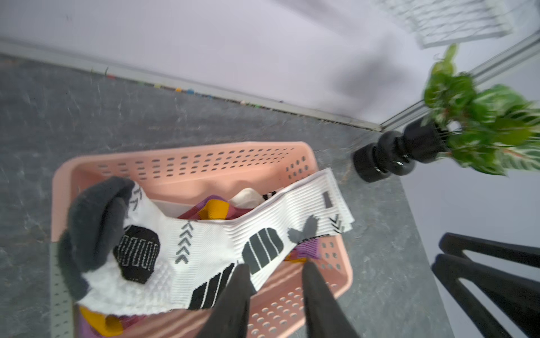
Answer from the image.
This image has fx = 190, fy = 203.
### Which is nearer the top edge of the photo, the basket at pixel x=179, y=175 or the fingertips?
the basket at pixel x=179, y=175

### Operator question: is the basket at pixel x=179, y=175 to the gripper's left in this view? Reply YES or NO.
YES

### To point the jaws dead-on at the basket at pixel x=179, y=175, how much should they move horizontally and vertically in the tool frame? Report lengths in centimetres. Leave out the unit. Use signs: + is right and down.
(-12.8, 4.0)

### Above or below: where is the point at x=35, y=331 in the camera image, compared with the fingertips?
below

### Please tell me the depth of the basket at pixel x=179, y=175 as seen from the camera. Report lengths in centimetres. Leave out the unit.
26.1

